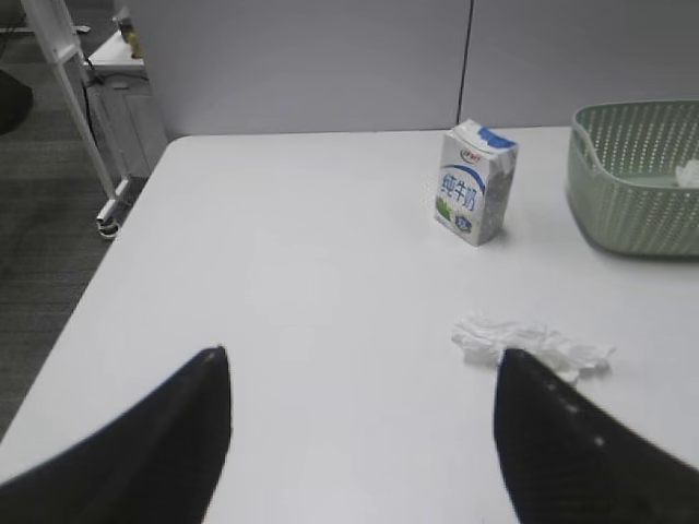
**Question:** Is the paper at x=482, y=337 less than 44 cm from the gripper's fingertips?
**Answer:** yes

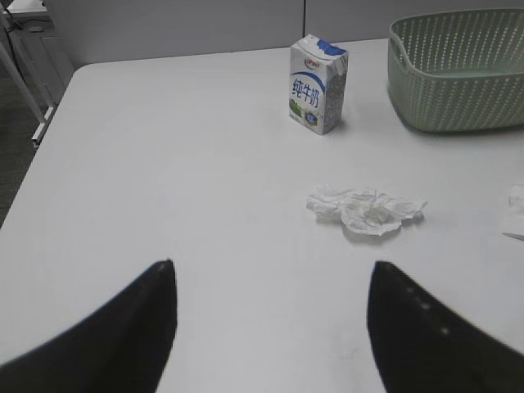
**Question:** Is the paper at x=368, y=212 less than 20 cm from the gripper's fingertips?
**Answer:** no

